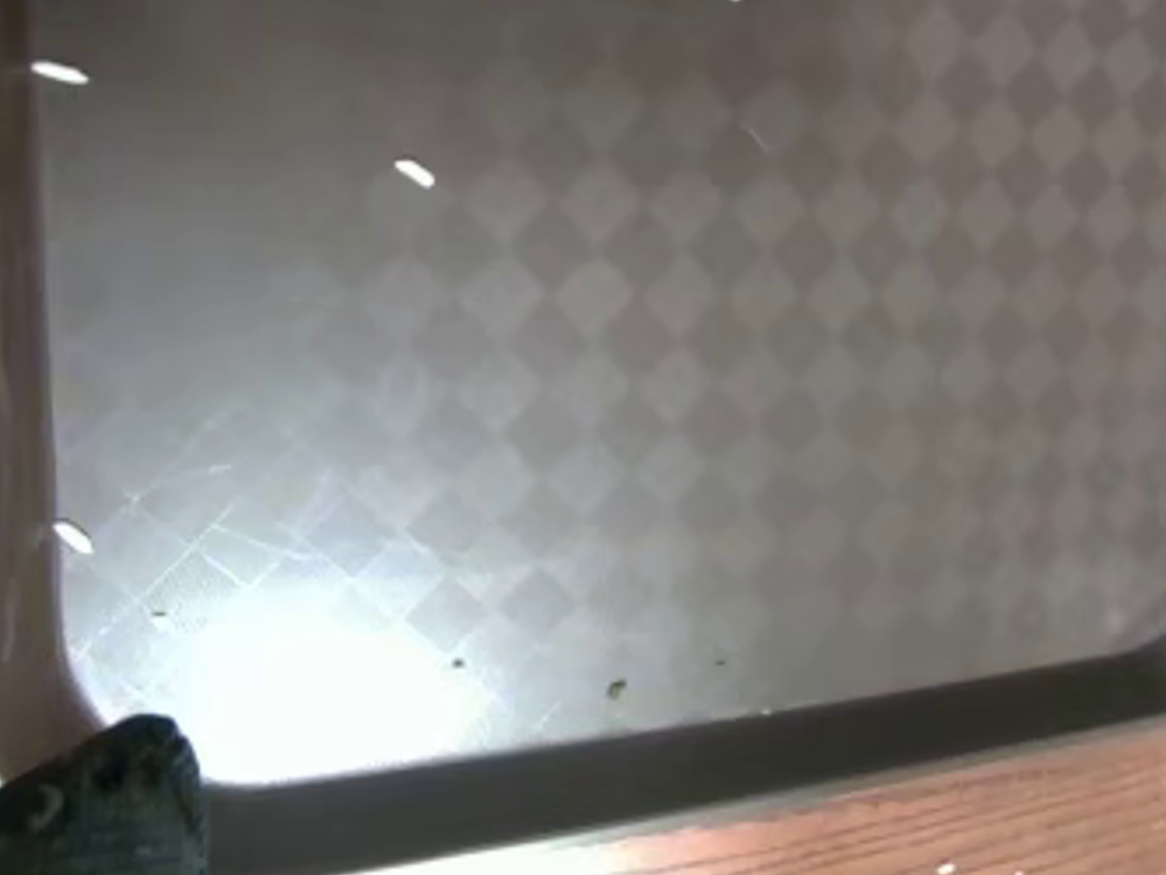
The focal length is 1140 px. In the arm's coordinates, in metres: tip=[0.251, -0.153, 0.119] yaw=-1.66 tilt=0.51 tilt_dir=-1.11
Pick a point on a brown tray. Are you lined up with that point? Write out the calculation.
Brown tray: pixel (691, 467)
Spot straight below the gripper: (417, 426)
Gap right in the picture ≈ 0.054 m
Gap up in the picture ≈ -0.013 m
Picture right, in the arm's axes = (cos(yaw), sin(yaw)) = (cos(-1.66), sin(-1.66)) = (-0.089, -0.996)
Picture up, in the arm's axes = (-sin(yaw), cos(yaw)) = (0.996, -0.089)
Move = gap right · picture right + gap up · picture up = 0.054 · (-0.089, -0.996) + (-0.013) · (0.996, -0.089) = (-0.018, -0.053) m
New position = tip + move = (0.251, -0.153) + (-0.018, -0.053) = (0.233, -0.206) m
Length of the move = √((-0.018)² + (-0.053)²) = 0.056 m
Lined up (within 0.02 m)? 0.056 ≥ 0.02, so no
